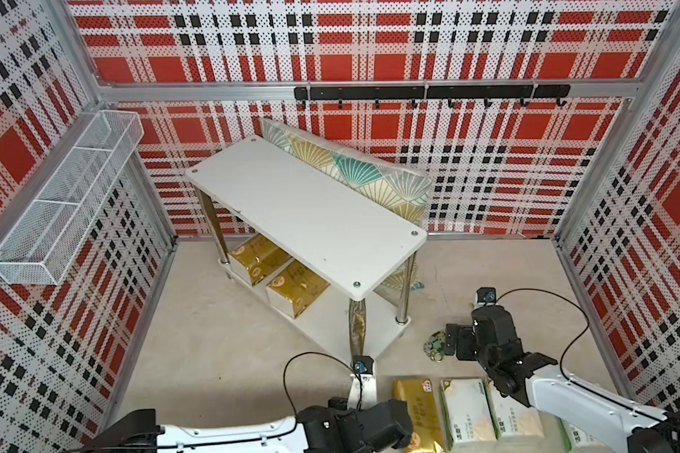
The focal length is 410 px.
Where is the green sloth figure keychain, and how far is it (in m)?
(435, 347), 0.981 m
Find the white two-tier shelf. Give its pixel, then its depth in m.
(328, 261), 0.717 m
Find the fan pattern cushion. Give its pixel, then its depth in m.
(407, 196), 0.811 m
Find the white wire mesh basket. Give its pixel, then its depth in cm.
(38, 248), 69.8 cm
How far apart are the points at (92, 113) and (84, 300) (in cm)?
40.3
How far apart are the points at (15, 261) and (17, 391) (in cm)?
22.8
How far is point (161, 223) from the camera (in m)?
1.186
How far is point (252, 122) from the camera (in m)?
0.999
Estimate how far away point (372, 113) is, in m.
0.987
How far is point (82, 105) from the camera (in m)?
0.891
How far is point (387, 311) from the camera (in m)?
1.009
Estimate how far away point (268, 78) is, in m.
0.911
